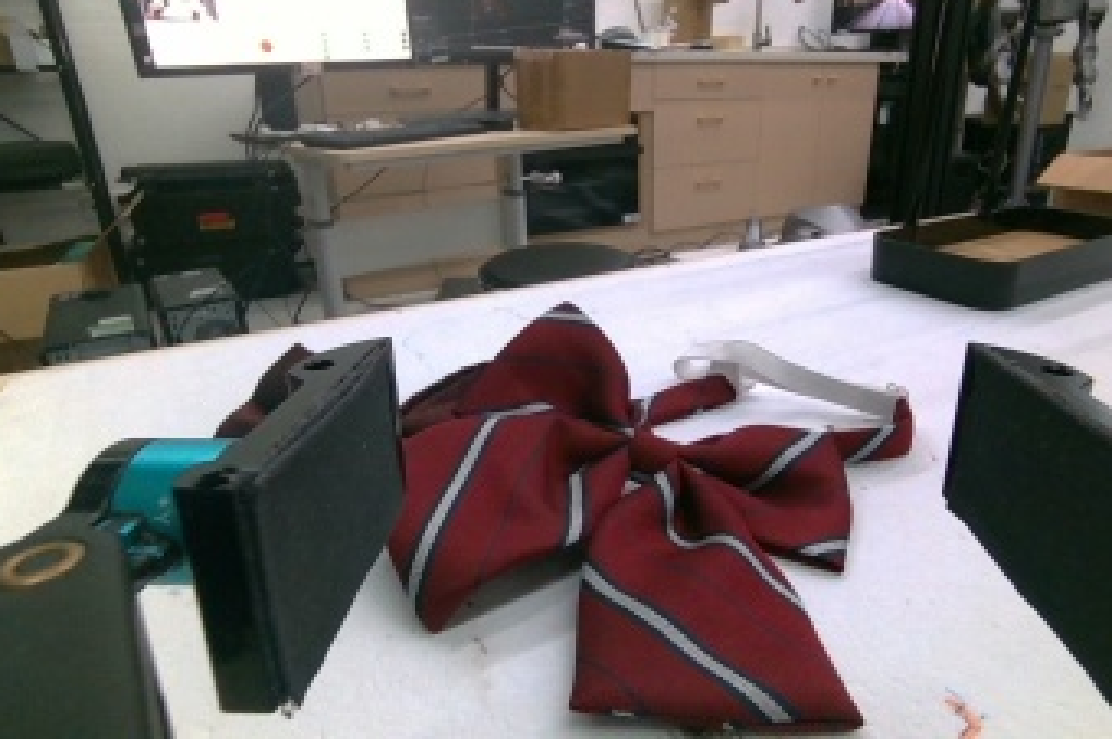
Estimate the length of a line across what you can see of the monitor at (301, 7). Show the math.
Real span ≈ 57.9 cm
Edges: (125, 16), (403, 3)
Span in pixels = √((403 - 125)² + (16 - 3)²) = 278 px
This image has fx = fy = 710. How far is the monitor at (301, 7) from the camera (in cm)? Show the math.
Distance from the camera = focal length × real span / span in pixels = 710 × 57.9 / 278 = 147.9 cm
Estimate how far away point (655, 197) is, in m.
3.06
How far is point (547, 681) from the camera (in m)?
0.17
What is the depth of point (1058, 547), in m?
0.08
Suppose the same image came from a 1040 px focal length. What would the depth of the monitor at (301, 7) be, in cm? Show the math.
Distance from the camera = focal length × real span / span in pixels = 1040 × 57.9 / 278 = 216.6 cm
